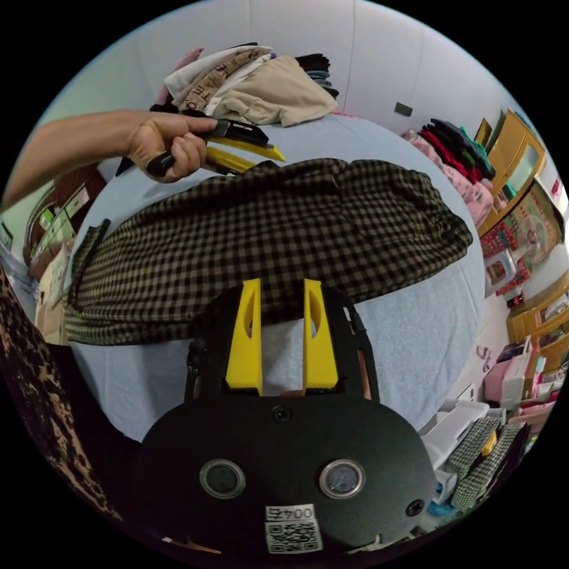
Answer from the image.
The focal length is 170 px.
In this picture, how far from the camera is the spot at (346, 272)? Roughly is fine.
approximately 232 millimeters

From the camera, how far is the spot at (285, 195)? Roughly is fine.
approximately 284 millimeters

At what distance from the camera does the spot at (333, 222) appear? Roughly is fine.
approximately 263 millimeters

